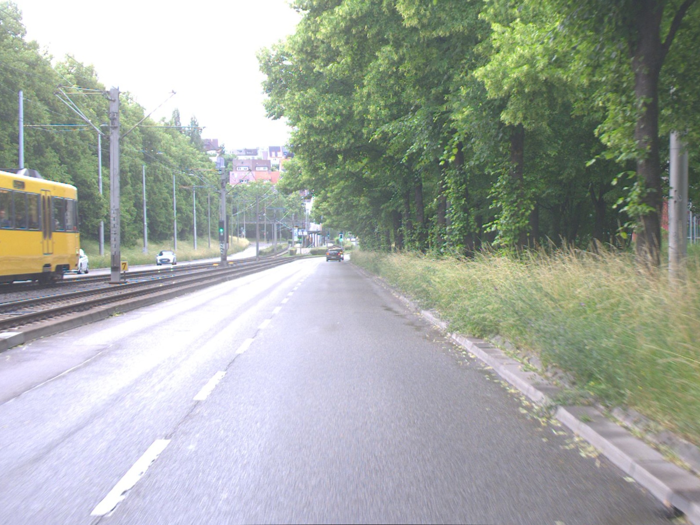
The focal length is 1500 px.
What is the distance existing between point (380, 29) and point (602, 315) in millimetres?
13368

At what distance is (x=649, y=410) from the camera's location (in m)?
11.2

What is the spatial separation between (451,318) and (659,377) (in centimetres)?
1569

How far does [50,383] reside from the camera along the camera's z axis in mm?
15450

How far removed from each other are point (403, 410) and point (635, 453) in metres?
3.65

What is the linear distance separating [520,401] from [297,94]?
35.8m

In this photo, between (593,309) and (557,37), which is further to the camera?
(557,37)

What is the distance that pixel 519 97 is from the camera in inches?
1060

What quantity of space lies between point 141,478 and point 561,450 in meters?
3.25

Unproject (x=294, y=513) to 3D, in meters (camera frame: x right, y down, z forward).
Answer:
(-0.31, 1.40, 8.40)

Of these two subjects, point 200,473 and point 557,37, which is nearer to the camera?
point 200,473

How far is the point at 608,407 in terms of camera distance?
1253cm

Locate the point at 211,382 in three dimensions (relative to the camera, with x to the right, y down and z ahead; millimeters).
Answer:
(-1470, 1258, 15858)

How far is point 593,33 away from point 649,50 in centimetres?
97

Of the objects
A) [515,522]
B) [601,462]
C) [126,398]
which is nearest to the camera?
[515,522]

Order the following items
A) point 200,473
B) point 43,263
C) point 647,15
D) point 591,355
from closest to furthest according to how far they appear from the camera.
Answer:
point 200,473, point 591,355, point 647,15, point 43,263

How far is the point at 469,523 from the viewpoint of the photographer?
26.5 ft

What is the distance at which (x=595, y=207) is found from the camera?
7124 cm

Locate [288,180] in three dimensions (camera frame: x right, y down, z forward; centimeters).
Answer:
(-310, -415, 7582)

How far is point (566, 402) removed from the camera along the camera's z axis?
499 inches

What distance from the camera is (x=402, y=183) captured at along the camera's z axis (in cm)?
6961

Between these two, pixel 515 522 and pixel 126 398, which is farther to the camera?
pixel 126 398

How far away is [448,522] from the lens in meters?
8.20
